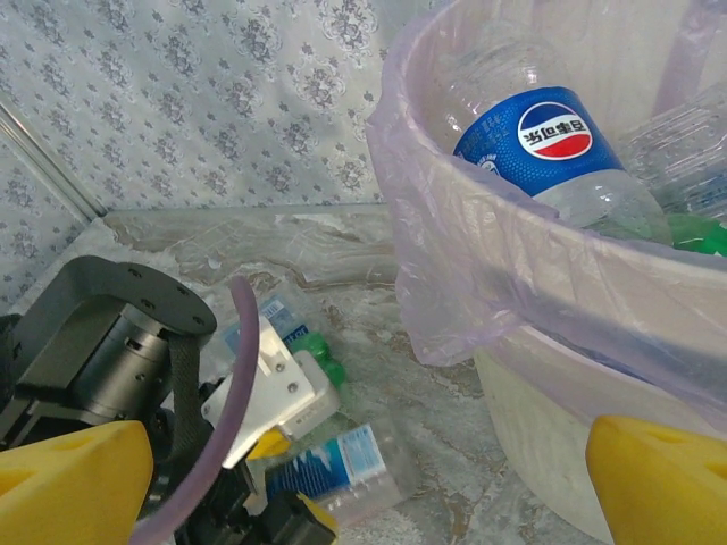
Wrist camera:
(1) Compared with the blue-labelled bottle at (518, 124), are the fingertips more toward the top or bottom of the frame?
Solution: Bottom.
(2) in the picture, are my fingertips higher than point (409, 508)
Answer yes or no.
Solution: Yes.
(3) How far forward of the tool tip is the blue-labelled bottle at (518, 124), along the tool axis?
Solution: Around 10.2 centimeters.
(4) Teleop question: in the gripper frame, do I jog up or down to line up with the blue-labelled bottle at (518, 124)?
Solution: Up.
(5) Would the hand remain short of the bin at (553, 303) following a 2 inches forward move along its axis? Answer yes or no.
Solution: No.
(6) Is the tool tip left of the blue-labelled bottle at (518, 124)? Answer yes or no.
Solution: Yes.
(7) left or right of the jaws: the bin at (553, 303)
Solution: Right.
